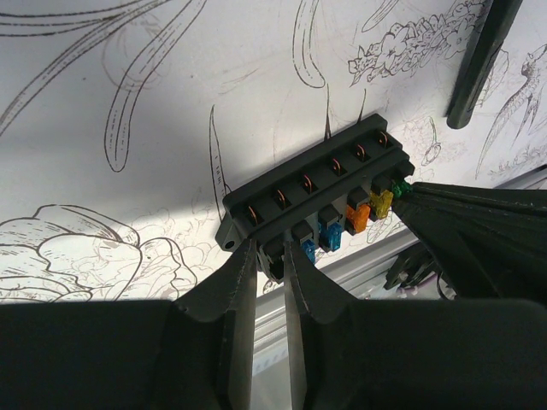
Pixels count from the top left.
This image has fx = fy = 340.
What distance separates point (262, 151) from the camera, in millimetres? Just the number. 148
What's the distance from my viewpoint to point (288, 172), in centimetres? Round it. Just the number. 16
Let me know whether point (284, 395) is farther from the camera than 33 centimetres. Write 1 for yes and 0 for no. 1
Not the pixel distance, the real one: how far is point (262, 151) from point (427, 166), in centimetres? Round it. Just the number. 17
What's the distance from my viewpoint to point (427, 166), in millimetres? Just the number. 260
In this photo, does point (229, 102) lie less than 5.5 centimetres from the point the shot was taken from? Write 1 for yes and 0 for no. 0
